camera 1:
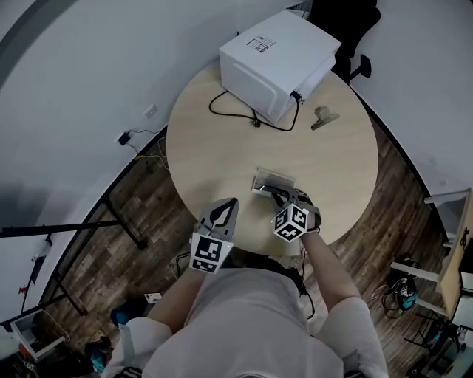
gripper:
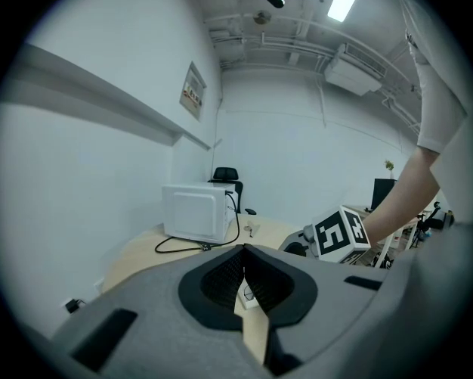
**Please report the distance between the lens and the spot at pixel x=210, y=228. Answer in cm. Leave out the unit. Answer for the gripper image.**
46.3

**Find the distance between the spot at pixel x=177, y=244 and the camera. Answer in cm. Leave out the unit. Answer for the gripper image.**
45.1

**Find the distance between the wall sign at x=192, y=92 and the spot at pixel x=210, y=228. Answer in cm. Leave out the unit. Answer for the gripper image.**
138.0

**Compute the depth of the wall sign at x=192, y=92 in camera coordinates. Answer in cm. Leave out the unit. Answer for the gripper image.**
98.7

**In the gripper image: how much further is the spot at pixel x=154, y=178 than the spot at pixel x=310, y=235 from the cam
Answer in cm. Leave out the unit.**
66.4

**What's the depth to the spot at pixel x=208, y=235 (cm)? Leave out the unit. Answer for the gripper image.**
46.8

